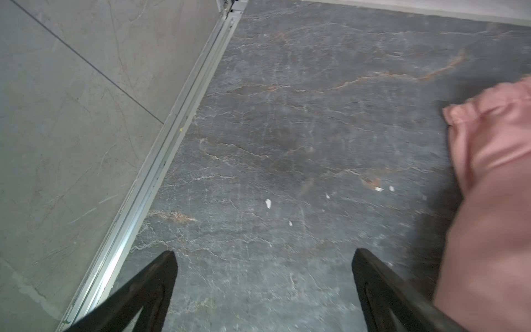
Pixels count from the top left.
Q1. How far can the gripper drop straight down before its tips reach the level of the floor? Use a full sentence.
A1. To bring its tips level with the floor, the hand must descend 12.5 centimetres.

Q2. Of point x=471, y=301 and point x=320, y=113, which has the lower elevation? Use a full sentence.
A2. Of point x=471, y=301 and point x=320, y=113, point x=320, y=113 is lower.

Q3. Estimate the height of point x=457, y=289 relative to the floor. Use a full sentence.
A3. Point x=457, y=289 is 5.4 centimetres above the floor.

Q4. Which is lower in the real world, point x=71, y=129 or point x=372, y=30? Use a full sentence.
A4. Of point x=71, y=129 and point x=372, y=30, point x=372, y=30 is lower.

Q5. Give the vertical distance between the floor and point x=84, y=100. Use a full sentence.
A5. Relative to the floor, the height of point x=84, y=100 is 7.3 centimetres.

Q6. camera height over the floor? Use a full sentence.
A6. The lens's height over the floor is 22.9 centimetres.

